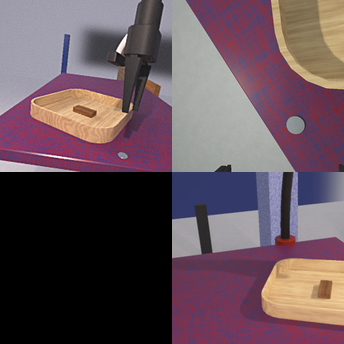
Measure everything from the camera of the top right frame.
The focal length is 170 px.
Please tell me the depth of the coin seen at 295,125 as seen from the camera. 7.7 in
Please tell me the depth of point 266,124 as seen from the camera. 8.2 in
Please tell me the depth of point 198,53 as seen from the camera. 50.1 in
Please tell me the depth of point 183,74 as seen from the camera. 52.4 in
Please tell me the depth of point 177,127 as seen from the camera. 54.8 in
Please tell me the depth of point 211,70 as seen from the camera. 49.3 in
